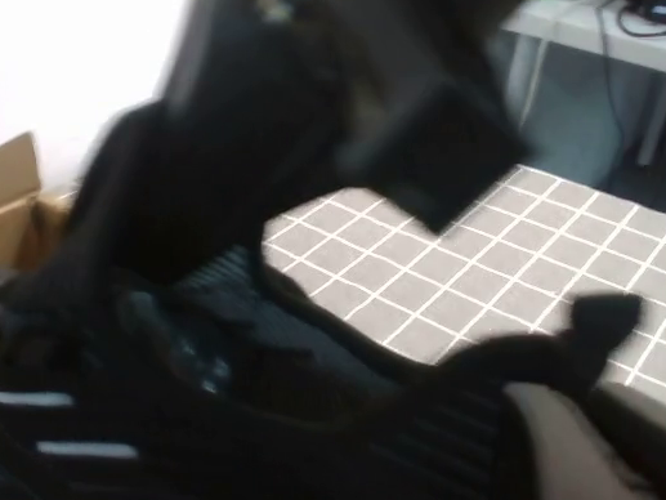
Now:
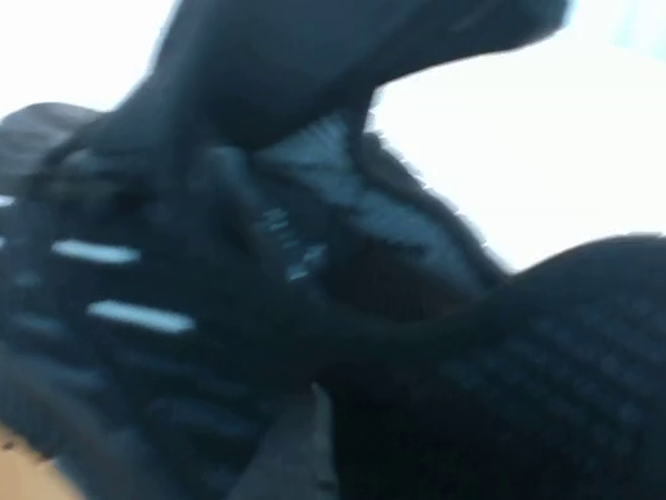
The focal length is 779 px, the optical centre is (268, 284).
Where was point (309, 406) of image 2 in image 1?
on the gripper
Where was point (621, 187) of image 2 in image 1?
[384, 220]
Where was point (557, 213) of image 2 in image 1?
[335, 243]
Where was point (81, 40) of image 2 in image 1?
out of view
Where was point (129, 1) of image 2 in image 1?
out of view
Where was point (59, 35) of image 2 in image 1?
out of view
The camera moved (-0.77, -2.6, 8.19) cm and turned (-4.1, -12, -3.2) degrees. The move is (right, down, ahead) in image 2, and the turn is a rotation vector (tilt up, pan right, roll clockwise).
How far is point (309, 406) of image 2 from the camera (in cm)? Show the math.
Match in image 1: it moves with the camera, so can't triangulate
Depth ≈ 10.4 cm
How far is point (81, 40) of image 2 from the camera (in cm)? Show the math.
Match in image 1: out of view, so can't triangulate
Depth ≈ 56.7 cm
